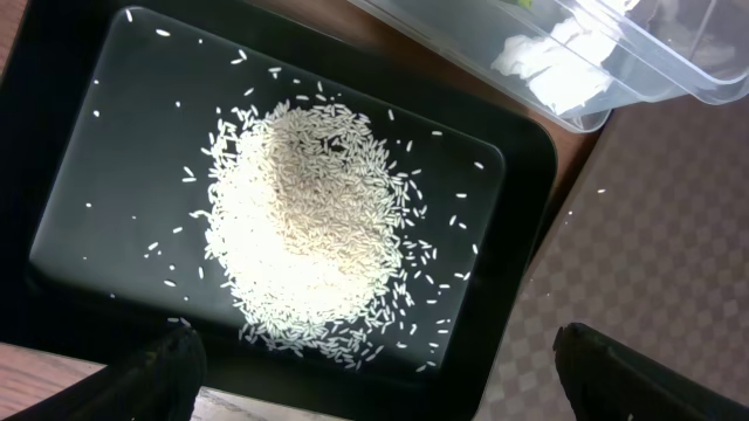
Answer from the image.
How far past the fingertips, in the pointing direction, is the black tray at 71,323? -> Approx. 82 millimeters
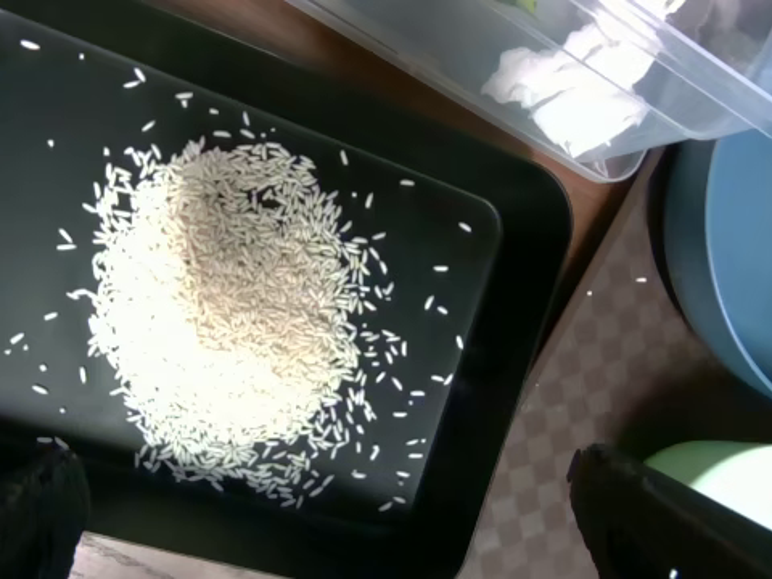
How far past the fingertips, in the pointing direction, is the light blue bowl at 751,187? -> Approx. 201 millimeters
